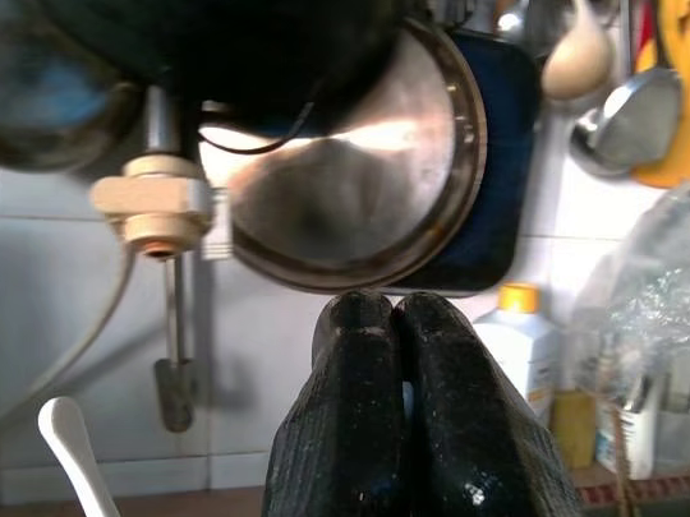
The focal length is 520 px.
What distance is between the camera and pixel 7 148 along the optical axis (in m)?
0.350

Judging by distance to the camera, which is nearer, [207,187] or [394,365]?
[394,365]

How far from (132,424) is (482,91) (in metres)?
0.454

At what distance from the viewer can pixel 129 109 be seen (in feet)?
1.255

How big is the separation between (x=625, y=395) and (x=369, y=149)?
378 millimetres

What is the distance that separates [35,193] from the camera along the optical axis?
1.467 ft

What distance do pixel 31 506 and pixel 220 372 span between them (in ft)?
0.681

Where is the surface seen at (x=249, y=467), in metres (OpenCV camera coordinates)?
(-0.098, 0.215, 0.521)

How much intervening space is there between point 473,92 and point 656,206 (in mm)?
241

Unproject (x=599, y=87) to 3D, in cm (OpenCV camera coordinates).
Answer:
(24.8, -16.6, 49.7)

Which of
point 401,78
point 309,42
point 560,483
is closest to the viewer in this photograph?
point 560,483

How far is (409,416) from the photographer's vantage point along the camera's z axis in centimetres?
7.0

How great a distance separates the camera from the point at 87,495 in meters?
0.138

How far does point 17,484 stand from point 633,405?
2.007ft

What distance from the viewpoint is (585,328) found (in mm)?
563

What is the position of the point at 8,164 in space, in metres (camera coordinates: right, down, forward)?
(-0.235, -0.066, 0.362)

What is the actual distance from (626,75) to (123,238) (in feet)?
1.589

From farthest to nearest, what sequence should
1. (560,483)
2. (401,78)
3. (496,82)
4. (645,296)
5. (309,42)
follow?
(645,296) > (496,82) > (401,78) > (309,42) > (560,483)

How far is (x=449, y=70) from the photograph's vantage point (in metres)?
0.435

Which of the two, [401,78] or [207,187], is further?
[401,78]

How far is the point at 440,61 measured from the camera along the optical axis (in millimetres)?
430

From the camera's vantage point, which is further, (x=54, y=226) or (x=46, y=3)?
(x=54, y=226)

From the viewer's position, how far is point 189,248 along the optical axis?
302 mm
